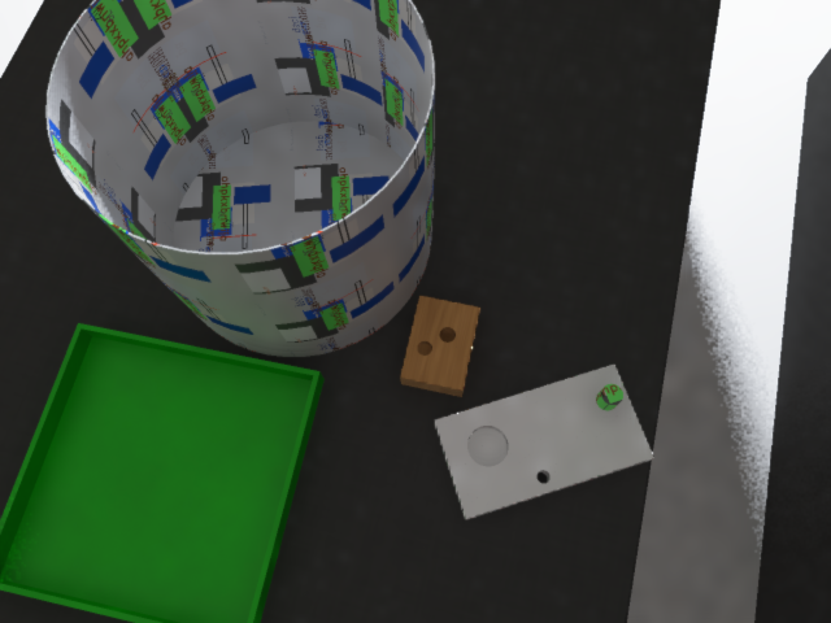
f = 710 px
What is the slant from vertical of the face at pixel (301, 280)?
about 0 degrees
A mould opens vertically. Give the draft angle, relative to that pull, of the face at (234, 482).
about 90 degrees
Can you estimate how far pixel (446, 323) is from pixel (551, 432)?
about 112mm
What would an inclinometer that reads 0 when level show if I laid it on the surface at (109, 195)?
about 89 degrees
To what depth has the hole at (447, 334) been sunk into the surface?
about 14mm
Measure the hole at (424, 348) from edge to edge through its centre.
about 11mm
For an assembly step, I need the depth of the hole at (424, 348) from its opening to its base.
about 7mm
